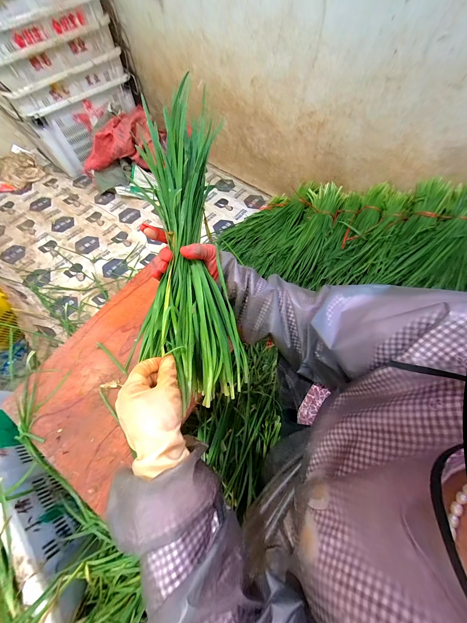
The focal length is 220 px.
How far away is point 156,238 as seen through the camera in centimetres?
36.8

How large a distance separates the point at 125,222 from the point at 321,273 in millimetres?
1166

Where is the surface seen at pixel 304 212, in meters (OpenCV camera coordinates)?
(0.359, -0.501, 1.083)

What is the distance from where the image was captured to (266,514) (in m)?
0.385

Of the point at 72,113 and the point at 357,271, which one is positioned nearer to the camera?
the point at 357,271

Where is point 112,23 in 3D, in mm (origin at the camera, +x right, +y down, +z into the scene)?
(-742, -1760, 1281)

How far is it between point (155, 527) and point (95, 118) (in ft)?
6.932

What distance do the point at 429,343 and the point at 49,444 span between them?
715mm

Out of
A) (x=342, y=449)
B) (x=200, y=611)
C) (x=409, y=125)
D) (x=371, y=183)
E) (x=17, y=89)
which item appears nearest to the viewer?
(x=200, y=611)

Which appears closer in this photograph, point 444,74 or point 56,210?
point 444,74

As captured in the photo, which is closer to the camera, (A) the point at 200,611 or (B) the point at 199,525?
(A) the point at 200,611

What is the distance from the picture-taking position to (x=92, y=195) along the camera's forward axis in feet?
4.775

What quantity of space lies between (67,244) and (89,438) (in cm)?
117.0

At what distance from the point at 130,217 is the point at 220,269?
124.7 cm

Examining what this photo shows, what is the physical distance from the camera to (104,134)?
129.1 centimetres

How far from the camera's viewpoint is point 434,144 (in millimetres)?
731

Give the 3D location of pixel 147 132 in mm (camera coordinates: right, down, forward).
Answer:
(-551, -1151, 1363)

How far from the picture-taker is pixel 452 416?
0.605 ft

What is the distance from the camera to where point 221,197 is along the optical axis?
1431 millimetres

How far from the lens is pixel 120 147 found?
1338 millimetres

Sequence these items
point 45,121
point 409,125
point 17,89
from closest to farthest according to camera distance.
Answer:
point 409,125 → point 17,89 → point 45,121

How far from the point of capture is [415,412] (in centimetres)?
21.2

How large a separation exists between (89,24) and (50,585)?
2337 millimetres
